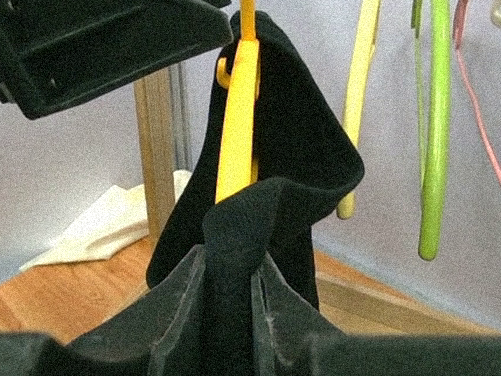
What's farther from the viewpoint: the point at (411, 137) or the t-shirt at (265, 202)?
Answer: The point at (411, 137).
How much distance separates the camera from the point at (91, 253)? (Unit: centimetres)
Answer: 79.3 cm.
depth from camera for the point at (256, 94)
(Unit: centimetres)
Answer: 18.4 cm.
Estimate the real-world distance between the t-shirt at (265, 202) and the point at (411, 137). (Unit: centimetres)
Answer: 58.0 cm.
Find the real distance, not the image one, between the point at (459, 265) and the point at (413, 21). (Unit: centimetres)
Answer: 36.3 cm.
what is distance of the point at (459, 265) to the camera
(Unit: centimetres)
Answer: 68.3 cm.
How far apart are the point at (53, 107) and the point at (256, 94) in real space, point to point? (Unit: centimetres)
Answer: 8.0 cm.
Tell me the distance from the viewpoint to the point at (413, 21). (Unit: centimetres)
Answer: 57.3 cm.
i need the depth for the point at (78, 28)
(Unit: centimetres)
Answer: 17.2 cm.
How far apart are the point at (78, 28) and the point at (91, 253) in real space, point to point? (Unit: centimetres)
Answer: 68.0 cm.
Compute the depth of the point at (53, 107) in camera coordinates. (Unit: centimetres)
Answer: 17.6 cm.
